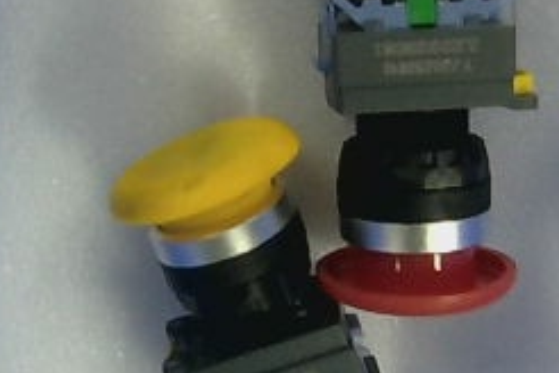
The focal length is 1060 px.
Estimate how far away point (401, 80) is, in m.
0.186
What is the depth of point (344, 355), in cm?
20.4
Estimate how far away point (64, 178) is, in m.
0.225
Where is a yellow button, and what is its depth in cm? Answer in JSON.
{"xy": [205, 183], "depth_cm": 19.8}
